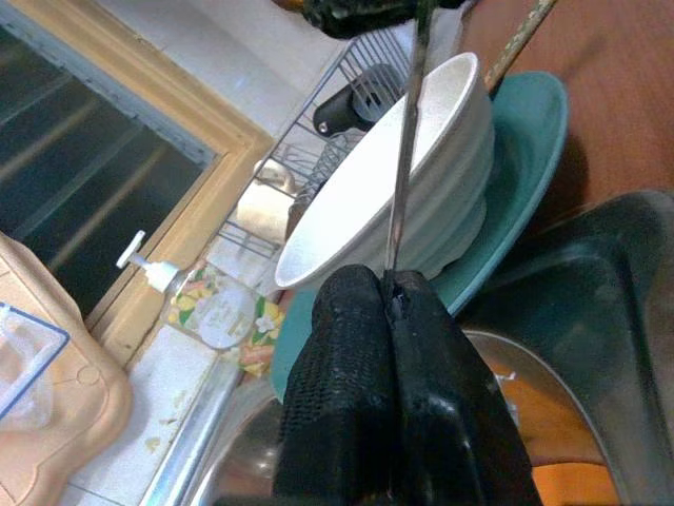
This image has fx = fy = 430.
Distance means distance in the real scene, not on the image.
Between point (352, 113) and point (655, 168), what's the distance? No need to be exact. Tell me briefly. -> distance from point (352, 113) to point (655, 168) is roughly 392 mm
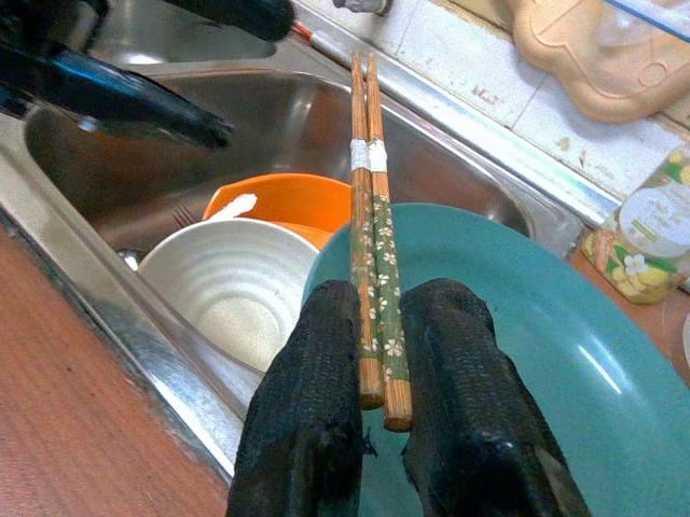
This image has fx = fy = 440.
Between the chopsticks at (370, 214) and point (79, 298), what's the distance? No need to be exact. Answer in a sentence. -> distance from the chopsticks at (370, 214) to point (79, 298) is roughly 155 mm
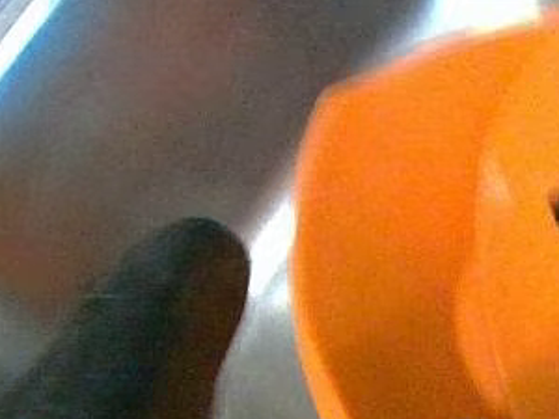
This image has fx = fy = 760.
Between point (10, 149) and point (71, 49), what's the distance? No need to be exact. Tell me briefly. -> distance from point (10, 149) to point (71, 49) is roughly 42 mm
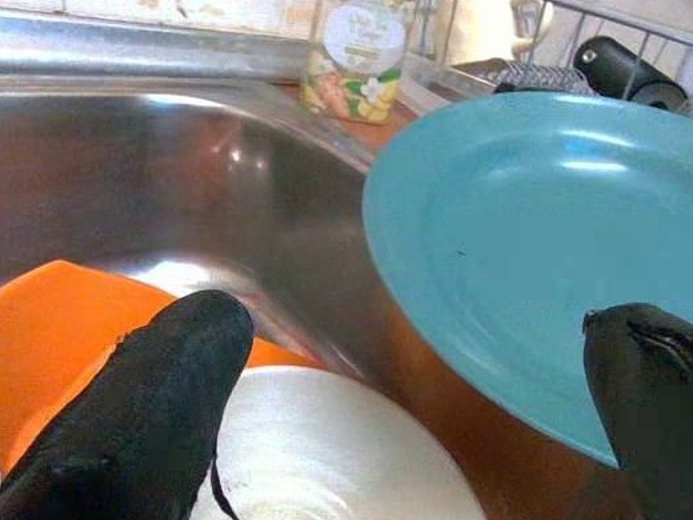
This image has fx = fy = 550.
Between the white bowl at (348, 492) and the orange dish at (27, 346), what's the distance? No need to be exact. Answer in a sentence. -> distance from the white bowl at (348, 492) to the orange dish at (27, 346) is roughly 174 mm
